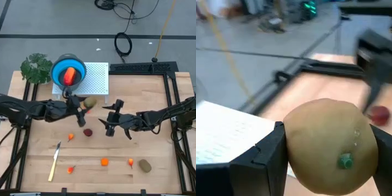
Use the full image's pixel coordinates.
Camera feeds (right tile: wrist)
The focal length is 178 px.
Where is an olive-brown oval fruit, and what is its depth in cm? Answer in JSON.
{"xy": [330, 146], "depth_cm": 8.0}
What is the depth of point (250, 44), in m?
3.798
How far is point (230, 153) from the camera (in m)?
0.253
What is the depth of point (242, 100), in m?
2.159
